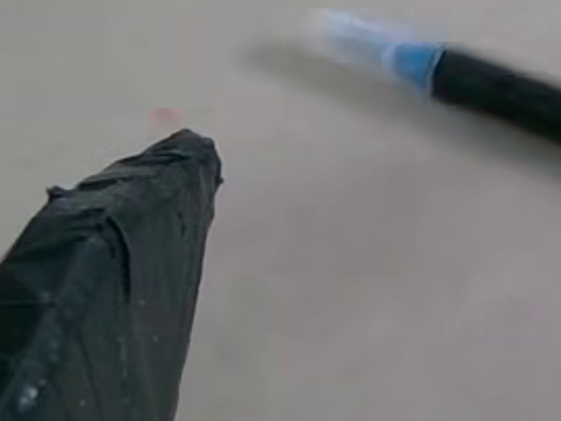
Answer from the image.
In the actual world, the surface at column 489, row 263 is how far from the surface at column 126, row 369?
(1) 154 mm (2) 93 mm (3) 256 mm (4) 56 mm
2
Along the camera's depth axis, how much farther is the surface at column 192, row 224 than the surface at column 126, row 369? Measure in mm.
21 mm.
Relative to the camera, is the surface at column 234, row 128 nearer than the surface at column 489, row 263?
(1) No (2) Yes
1
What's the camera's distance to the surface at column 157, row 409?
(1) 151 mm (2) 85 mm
2
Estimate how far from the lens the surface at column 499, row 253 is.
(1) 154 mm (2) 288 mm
1
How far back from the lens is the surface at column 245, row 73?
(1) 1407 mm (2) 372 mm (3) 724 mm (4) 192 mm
4
